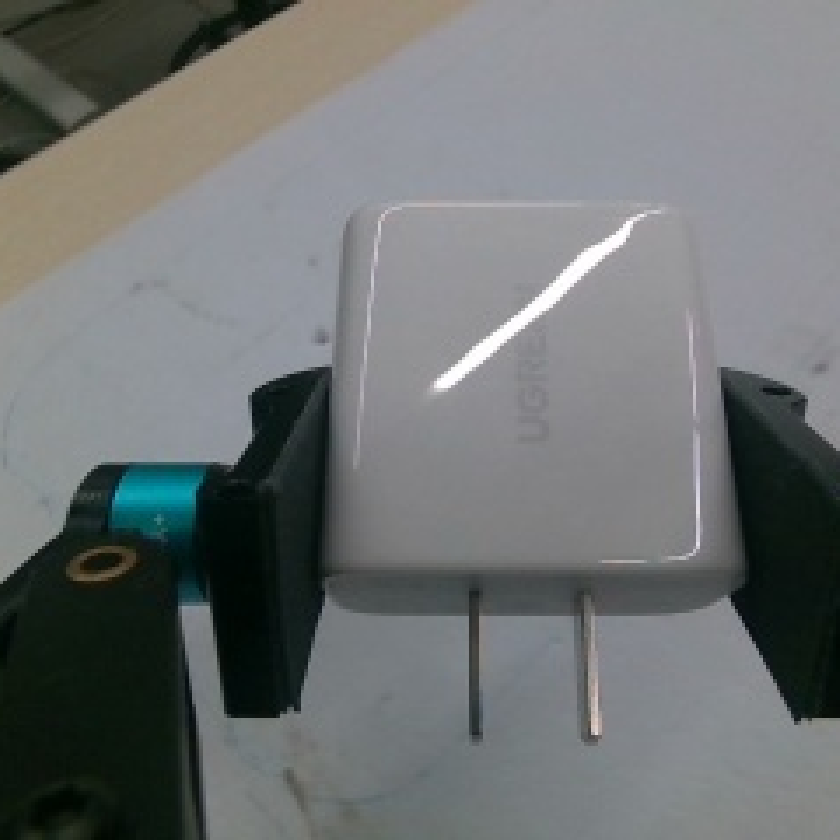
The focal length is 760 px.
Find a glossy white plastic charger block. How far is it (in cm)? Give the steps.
Location: (530, 481)
Opposite edges: (334, 407), (722, 407)
Apparent span = 722 - 334 = 388 px
Actual span: about 4.9 cm
Distance = focal length * actual span / apparent span = 760 * 4.9 / 388 = 9.6 cm
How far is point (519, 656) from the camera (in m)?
0.181
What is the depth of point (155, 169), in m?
0.298
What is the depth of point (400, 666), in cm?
18.1
